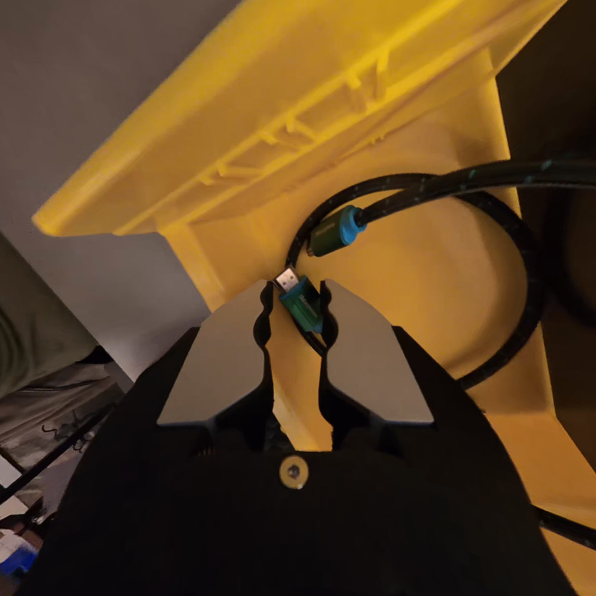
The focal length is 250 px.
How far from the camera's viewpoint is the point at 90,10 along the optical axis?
0.133 meters

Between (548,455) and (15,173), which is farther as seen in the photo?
(15,173)

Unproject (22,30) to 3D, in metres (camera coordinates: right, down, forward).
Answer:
(-0.162, -0.157, 0.147)

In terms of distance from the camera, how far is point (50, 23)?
14.1 centimetres

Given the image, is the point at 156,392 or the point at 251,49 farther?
the point at 156,392

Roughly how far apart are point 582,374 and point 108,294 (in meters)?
0.319

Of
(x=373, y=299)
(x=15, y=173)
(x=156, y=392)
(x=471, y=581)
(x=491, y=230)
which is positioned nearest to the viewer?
(x=471, y=581)

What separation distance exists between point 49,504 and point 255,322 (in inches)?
81.97

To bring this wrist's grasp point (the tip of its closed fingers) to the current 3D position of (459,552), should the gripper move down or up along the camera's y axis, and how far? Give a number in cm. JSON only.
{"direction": "down", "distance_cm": 4.8}

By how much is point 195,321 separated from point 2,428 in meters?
0.518

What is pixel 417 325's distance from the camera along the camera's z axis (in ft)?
0.498

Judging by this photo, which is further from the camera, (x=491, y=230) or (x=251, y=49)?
(x=491, y=230)

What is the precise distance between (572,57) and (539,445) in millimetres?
176

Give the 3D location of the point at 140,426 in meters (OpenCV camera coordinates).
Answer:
(-0.039, 0.032, 0.062)

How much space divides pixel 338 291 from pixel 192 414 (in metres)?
0.076

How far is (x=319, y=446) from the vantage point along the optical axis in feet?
0.526

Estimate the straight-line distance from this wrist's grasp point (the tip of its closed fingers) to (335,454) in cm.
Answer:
10.1

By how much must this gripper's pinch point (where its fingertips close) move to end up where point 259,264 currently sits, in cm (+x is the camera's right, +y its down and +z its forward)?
(-2.3, -1.4, 0.9)

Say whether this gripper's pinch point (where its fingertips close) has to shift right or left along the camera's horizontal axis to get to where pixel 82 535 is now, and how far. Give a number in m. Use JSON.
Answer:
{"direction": "left", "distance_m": 0.038}

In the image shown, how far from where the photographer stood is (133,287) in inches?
8.40

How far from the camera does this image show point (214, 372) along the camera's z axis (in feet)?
0.251

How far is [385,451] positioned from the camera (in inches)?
2.50

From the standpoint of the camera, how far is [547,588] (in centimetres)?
4.0

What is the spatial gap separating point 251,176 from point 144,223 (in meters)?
0.044

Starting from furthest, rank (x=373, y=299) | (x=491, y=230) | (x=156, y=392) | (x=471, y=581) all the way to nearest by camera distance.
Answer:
(x=373, y=299) > (x=491, y=230) > (x=156, y=392) > (x=471, y=581)

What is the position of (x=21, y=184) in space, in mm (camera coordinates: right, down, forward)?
(-220, -91, 199)

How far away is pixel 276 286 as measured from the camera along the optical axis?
0.487 ft
